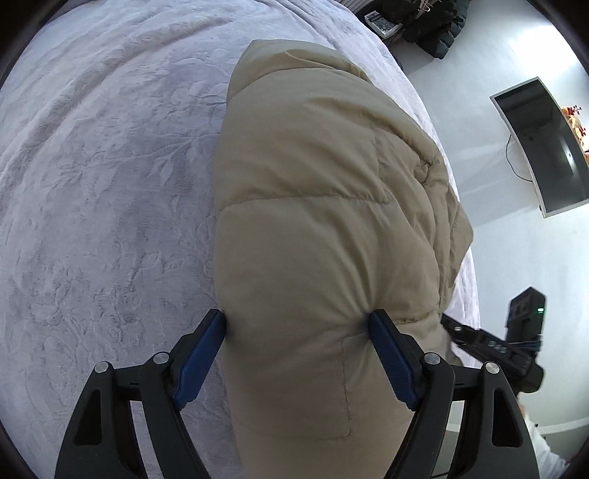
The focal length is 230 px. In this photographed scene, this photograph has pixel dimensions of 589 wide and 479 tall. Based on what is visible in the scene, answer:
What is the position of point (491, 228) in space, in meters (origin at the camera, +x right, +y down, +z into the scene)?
(1.226, -0.139, 1.030)

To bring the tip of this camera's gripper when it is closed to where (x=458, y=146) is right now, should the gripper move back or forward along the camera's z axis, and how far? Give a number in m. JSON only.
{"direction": "forward", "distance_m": 0.951}

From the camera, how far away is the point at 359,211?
11.0cm

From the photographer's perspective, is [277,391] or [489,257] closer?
[277,391]

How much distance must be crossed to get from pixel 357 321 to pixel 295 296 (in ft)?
0.112

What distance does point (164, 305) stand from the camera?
0.479 feet

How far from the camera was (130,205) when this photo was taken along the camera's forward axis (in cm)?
14.4

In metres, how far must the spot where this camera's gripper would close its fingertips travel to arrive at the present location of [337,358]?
0.039

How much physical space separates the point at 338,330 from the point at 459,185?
155.4 centimetres

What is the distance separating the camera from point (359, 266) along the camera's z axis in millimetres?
108

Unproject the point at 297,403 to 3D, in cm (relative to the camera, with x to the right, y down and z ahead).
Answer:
(0.1, 8.1, 10.1)

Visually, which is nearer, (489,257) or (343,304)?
(343,304)

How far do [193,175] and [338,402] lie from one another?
0.657ft

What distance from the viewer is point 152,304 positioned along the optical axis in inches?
5.57

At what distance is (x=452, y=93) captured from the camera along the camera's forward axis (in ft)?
3.172

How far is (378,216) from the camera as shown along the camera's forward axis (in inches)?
4.41

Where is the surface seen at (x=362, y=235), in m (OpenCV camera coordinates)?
(0.033, -0.008, 0.108)

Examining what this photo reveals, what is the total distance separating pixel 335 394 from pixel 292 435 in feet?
0.125

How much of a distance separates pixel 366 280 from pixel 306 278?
3.1 cm

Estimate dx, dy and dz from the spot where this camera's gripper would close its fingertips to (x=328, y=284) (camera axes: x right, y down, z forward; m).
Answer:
(0.015, -0.020, -0.028)

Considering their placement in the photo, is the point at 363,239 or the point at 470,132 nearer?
the point at 363,239

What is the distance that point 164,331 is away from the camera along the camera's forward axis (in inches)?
5.56

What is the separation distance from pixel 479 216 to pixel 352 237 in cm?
151.3

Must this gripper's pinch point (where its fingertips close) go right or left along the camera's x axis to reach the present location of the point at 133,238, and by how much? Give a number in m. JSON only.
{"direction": "left", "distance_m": 0.124}

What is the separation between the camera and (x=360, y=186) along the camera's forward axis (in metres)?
0.112
